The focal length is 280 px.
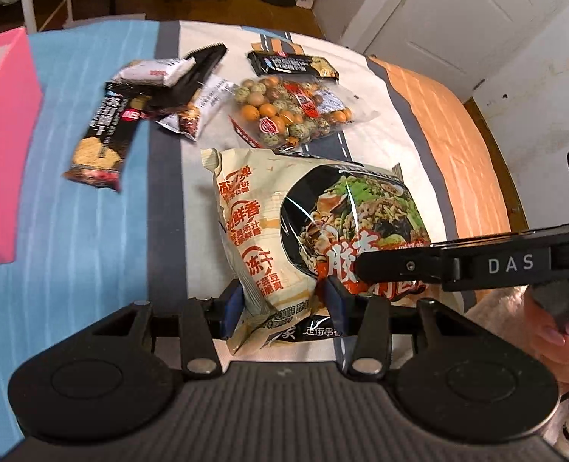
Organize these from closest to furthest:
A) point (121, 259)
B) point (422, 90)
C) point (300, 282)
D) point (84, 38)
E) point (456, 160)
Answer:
point (300, 282) < point (121, 259) < point (84, 38) < point (456, 160) < point (422, 90)

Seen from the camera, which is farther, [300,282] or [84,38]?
[84,38]

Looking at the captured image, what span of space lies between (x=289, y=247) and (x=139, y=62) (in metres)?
0.271

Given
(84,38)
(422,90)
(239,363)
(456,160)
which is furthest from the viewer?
(422,90)

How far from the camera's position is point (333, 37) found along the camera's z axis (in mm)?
1122

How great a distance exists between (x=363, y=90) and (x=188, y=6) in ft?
3.912

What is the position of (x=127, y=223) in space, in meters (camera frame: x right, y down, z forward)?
(-0.133, -0.005, 0.214)

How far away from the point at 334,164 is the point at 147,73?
0.700ft

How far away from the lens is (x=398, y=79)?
0.422 metres

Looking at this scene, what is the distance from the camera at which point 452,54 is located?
42.28 inches

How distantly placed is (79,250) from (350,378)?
0.229 metres

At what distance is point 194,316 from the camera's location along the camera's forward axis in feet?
0.288

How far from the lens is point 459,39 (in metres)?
0.969

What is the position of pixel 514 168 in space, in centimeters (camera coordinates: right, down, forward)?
(132.2, -34.0, 119.0)

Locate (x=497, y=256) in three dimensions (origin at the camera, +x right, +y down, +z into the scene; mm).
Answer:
(83, 11, 87)

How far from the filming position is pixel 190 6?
973 mm

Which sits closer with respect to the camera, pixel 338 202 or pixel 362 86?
pixel 338 202

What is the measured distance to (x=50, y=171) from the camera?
7.83 inches

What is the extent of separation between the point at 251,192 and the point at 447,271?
0.373ft

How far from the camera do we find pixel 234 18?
1027mm

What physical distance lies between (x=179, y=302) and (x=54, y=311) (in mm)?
113

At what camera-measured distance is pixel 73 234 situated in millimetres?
192

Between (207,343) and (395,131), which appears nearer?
(207,343)
